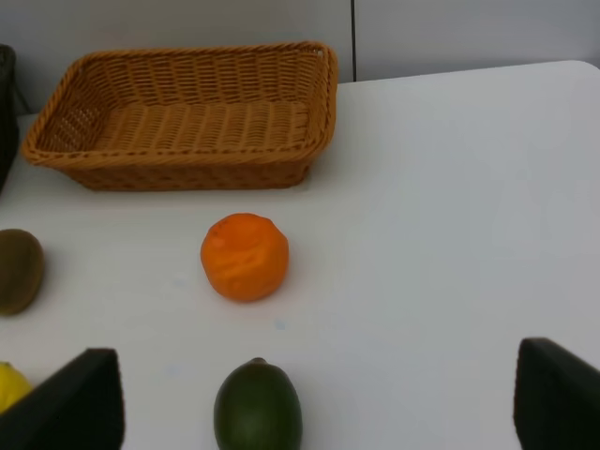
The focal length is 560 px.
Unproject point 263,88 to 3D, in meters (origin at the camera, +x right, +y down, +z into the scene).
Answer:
(-0.039, -0.161, 0.651)

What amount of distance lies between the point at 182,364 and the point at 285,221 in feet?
0.534

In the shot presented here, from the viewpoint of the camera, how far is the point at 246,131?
0.625 m

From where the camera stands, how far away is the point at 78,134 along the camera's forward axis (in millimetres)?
605

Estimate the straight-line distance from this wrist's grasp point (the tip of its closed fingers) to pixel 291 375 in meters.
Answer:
0.306

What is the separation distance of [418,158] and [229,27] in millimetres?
276

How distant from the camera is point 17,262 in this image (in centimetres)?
46.6

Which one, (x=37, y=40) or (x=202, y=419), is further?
(x=37, y=40)

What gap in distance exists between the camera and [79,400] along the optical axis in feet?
0.327

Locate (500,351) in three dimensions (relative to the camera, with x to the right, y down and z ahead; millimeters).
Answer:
(147, 89, 414)

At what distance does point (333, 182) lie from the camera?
555 millimetres

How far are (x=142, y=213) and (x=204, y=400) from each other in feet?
0.709

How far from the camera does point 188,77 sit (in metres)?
0.648

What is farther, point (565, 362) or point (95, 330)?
point (95, 330)

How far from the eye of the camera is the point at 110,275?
0.500m

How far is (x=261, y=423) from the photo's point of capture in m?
0.337

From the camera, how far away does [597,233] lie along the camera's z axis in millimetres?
480

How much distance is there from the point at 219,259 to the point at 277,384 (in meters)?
0.113

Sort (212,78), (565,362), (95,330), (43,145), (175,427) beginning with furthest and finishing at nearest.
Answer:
(212,78) → (43,145) → (95,330) → (175,427) → (565,362)

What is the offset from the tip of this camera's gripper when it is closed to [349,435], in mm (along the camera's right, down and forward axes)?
(30, 108, 262)

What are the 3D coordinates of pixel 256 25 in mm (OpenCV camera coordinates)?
(-49, -236, 660)

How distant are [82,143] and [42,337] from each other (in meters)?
0.233

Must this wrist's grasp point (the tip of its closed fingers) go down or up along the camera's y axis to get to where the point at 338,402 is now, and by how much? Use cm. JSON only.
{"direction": "down", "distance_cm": 9.1}

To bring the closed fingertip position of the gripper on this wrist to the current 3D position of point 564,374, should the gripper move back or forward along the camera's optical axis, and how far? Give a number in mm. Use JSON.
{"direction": "back", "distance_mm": 20}

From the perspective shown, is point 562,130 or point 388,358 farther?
point 562,130

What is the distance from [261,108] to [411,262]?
280mm

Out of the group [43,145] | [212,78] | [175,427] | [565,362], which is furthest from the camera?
[212,78]
